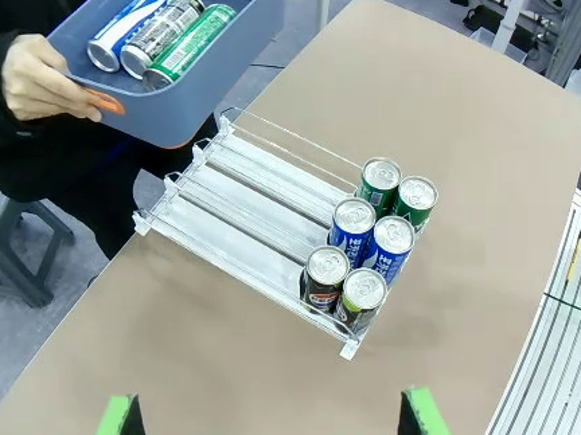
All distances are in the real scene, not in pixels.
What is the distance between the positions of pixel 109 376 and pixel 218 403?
15.8 centimetres

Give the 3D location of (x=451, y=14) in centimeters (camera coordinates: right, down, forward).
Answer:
(92.0, -117.2, 250.4)

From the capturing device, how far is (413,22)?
100.3cm

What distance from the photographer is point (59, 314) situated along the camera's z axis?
1555 mm

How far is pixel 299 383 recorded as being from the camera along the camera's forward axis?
2.031 ft

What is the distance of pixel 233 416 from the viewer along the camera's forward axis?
0.593 meters

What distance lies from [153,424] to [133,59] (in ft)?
1.515

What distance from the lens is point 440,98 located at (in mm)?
884

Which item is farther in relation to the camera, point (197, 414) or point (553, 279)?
point (553, 279)

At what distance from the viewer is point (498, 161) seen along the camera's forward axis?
81.5cm

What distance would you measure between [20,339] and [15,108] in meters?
1.353

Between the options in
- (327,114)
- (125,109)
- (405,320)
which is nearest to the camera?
(125,109)

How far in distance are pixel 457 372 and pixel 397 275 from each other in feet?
0.551

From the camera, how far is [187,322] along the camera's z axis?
0.654 meters

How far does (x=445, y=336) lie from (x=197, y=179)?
45.4 centimetres

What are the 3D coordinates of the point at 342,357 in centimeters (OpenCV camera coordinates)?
(7.2, 19.1, 63.8)

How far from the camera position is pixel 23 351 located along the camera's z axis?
148.0 cm

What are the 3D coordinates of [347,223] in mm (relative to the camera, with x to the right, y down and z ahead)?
(69, 7, 581)

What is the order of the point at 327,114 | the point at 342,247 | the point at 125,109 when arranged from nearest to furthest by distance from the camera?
the point at 125,109, the point at 342,247, the point at 327,114

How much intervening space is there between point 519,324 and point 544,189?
10.56 inches

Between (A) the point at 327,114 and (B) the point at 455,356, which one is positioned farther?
(A) the point at 327,114

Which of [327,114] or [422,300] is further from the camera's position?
[327,114]

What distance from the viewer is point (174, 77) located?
0.505m
